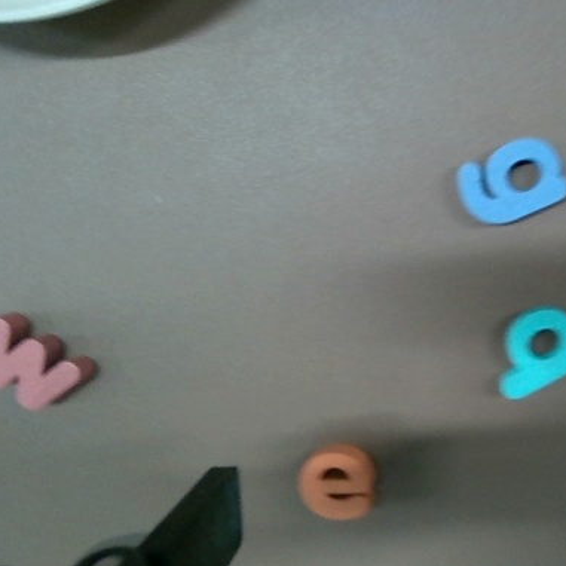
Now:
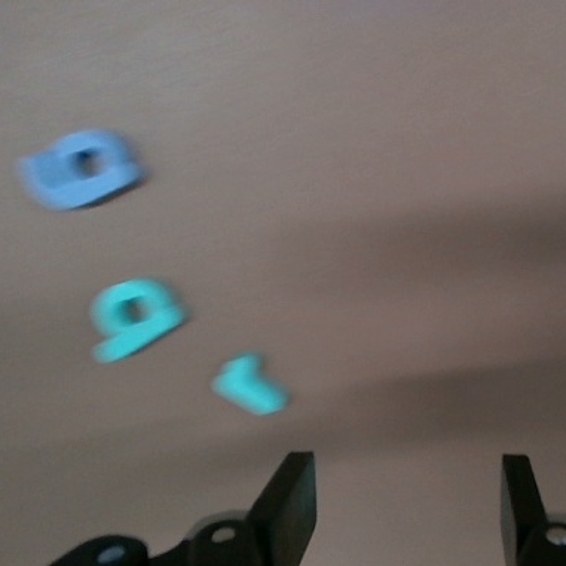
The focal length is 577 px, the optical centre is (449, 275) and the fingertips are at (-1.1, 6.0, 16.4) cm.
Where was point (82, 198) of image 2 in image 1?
[512, 213]
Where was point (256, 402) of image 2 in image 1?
out of view
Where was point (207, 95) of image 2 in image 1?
out of view
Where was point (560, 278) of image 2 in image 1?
out of view
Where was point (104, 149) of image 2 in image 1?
[542, 161]
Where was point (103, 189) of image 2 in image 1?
[534, 205]
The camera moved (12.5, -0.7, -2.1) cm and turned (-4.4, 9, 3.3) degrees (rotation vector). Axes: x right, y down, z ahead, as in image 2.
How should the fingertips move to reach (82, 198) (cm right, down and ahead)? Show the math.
Match in image 1: (512, 213)
Lens distortion: small
With the camera's turn undone = (512, 213) rotated by (4.4, -9, -3.3) degrees = (416, 167)
Parallax in x = 416 - 82 = 334 px
Pixels from centre = 416 - 449 = -33 px
Depth = (focal length · move right - pixels from centre · move ahead) / parallax = (577 · 12.5 - (-33) · (-2.1)) / 334 = (7212.5 - 69.3) / 334 = 7143.2 / 334 = 21.4 cm
Right of the camera ≈ -13.8 cm
Down from the camera ≈ -2.9 cm
Offset = (right, down, depth) - fingertips = (-13.8, -2.9, 21.4) - (-1.1, 6.0, 16.4) = (-12.7, -8.9, 5.0) cm
Would the fingertips close on that exact spot? no
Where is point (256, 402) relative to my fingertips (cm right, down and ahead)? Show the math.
Match in image 1: out of view, so can't triangulate
Estimated depth ≈ 23.3 cm
Right of the camera = (x - centre x) · depth / focal length = (256 - 449) · 23.3 / 577 = -7.8 cm
Down from the camera = (y - centre y) · depth / focal length = (402 - 275) · 23.3 / 577 = 5.1 cm
Offset = (right, down, depth) - fingertips = (-7.8, 5.1, 23.3) - (-1.1, 6.0, 16.4) = (-6.7, -0.9, 6.9) cm
Would the fingertips close on that exact spot? no
